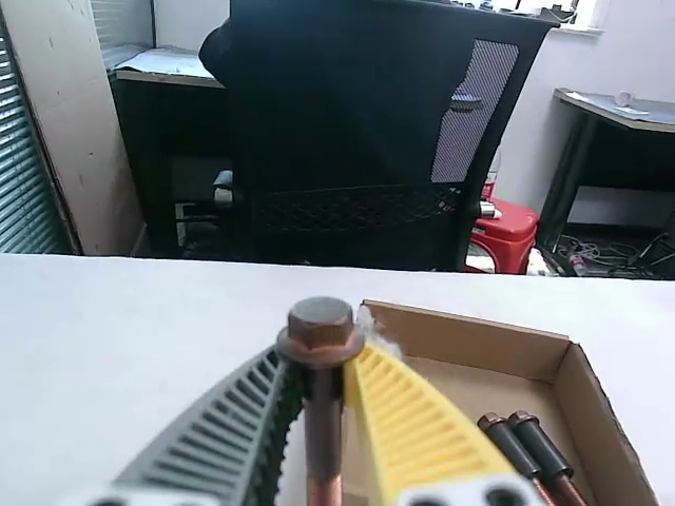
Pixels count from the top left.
Operator: distance from the surface at 82,66 to the surface at 510,450? Answer in a sentence.
Robot: The 3D distance between the surface at 82,66 and the surface at 510,450 comes to 0.953 metres.
Operator: Please tell me the depth of the surface at 82,66 as seen from the camera. Answer in a sentence.
Robot: Relative to the camera, the surface at 82,66 sits at a depth of 0.880 metres.
Operator: Nearer to camera: the surface at 257,464, or the surface at 510,450? Answer in a sentence.
Robot: Checking the surface at 257,464 against the surface at 510,450, the one with less depth is the surface at 257,464.
Operator: distance between the surface at 404,20 and the surface at 330,487? Answer in a sentence.
Robot: The 3D distance between the surface at 404,20 and the surface at 330,487 comes to 0.549 metres.
Operator: Range to the surface at 330,487? Answer in a sentence.
Robot: Seen from the camera, the surface at 330,487 lies at a depth of 0.133 metres.
